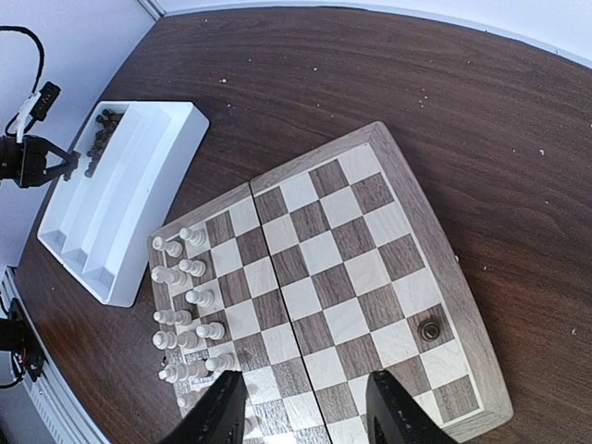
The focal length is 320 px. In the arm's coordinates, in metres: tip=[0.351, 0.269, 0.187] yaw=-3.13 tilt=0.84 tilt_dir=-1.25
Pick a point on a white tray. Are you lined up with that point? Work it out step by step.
White tray: pixel (136, 168)
Where the gripper would land, going straight down: (368, 357)
Error right in the picture ≈ -0.292 m
Error up in the picture ≈ 0.230 m
Picture right, in the arm's axes = (cos(yaw), sin(yaw)) = (cos(-3.13), sin(-3.13)) = (-1.000, -0.012)
Picture up, in the arm's axes = (-sin(yaw), cos(yaw)) = (0.012, -1.000)
Move = error right · picture right + error up · picture up = -0.292 · (-1.000, -0.012) + 0.230 · (0.012, -1.000) = (0.295, -0.226) m
Goal = tip + move = (0.351, 0.269) + (0.295, -0.226) = (0.646, 0.043) m
Distance to move = √(0.295² + (-0.226)²) = 0.372 m
Lined up (within 0.02 m)? 0.372 ≥ 0.02, so no
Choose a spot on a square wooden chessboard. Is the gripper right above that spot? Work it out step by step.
Square wooden chessboard: pixel (327, 256)
Where the gripper would land, going straight down: (368, 357)
Error right in the picture ≈ -0.029 m
Error up in the picture ≈ 0.083 m
Picture right, in the arm's axes = (cos(yaw), sin(yaw)) = (cos(-3.13), sin(-3.13)) = (-1.000, -0.012)
Picture up, in the arm's axes = (-sin(yaw), cos(yaw)) = (0.012, -1.000)
Move = error right · picture right + error up · picture up = -0.029 · (-1.000, -0.012) + 0.083 · (0.012, -1.000) = (0.030, -0.083) m
Goal = tip + move = (0.351, 0.269) + (0.030, -0.083) = (0.381, 0.186) m
Distance to move = √(0.030² + (-0.083)²) = 0.088 m
Lined up (within 0.02 m)? 0.088 ≥ 0.02, so no
